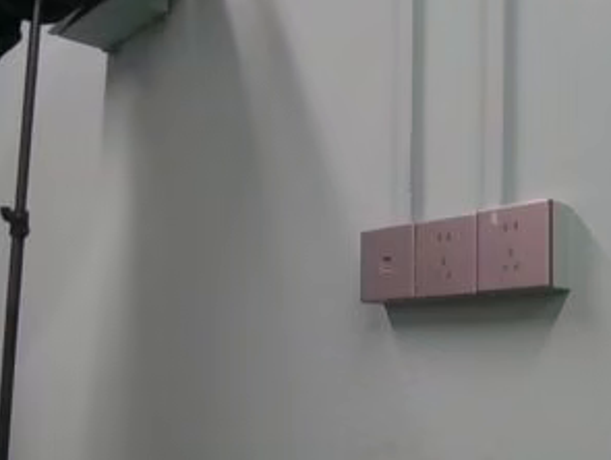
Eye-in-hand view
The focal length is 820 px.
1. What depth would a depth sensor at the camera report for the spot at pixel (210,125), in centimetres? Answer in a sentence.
The range from the camera to the spot at pixel (210,125) is 133 cm.
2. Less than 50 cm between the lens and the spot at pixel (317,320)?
No
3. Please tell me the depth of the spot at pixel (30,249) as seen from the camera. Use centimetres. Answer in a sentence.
The camera depth at the spot at pixel (30,249) is 183 cm.
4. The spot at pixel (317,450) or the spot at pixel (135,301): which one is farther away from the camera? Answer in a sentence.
Between the spot at pixel (317,450) and the spot at pixel (135,301), the more distant from the lens is the spot at pixel (135,301).
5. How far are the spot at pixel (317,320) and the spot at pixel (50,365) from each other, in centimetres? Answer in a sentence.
The estimated distance from the spot at pixel (50,365) to the spot at pixel (317,320) is 84 cm.
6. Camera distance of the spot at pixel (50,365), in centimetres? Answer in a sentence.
In this image, the depth of the spot at pixel (50,365) is roughly 169 cm.
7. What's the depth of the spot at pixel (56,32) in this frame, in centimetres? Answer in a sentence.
The z-distance from the camera to the spot at pixel (56,32) is 161 cm.
